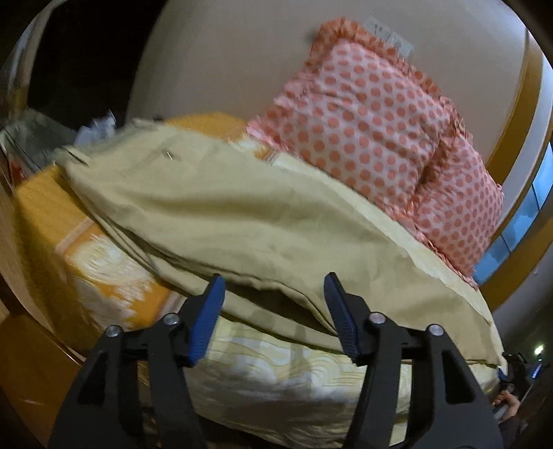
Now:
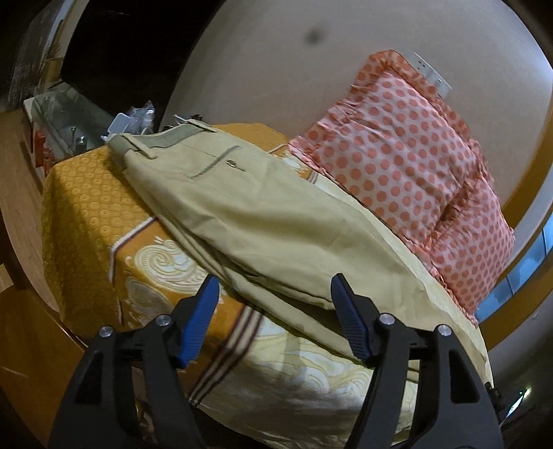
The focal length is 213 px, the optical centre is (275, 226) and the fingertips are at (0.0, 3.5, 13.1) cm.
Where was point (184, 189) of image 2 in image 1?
[111, 185]
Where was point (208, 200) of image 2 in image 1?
[132, 192]
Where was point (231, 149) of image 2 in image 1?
[169, 139]
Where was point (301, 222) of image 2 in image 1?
[235, 199]
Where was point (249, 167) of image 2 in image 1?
[185, 153]
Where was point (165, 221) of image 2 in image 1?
[99, 220]
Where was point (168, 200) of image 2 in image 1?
[97, 199]
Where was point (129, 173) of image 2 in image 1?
[70, 182]
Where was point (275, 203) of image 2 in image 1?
[206, 184]
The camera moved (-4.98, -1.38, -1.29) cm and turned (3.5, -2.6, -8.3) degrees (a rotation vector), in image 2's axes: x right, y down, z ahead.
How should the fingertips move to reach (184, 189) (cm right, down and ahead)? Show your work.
Same point in image 1: (111, 185)
Lens distortion: too large to triangulate
Depth by eye ≈ 15.8 cm
Right of the camera ≈ -7.3 cm
Down from the camera ≈ -3.0 cm
From the fingertips = (right, down, depth) − fingertips = (-7.3, -3.0, 15.8) − (0.0, 3.5, 13.1) = (-7.3, -6.5, 2.7) cm
Between the fingers? no
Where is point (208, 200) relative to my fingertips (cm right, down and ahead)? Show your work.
Same point in image 1: (132, 192)
Lens distortion: too large to triangulate
Depth by eye ≈ 16.2 cm
Right of the camera ≈ -5.3 cm
Down from the camera ≈ -2.1 cm
From the fingertips = (right, down, depth) − fingertips = (-5.3, -2.1, 16.2) − (0.0, 3.5, 13.1) = (-5.3, -5.6, 3.1) cm
Between the fingers? no
